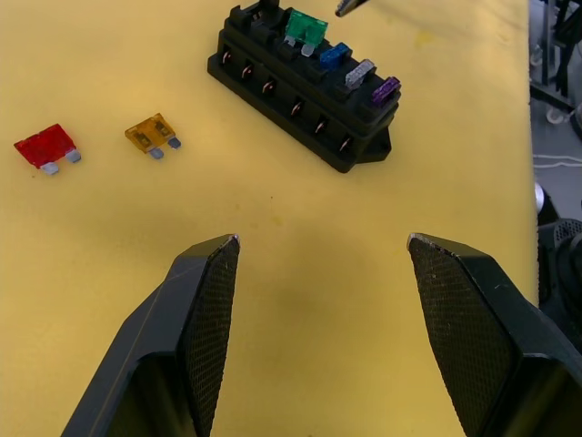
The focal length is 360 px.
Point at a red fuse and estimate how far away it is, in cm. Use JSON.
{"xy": [45, 147], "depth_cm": 14.7}
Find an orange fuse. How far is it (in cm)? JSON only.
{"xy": [152, 134], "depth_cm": 16.4}
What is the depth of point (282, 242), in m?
0.160
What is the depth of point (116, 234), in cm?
14.5
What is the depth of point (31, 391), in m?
0.114
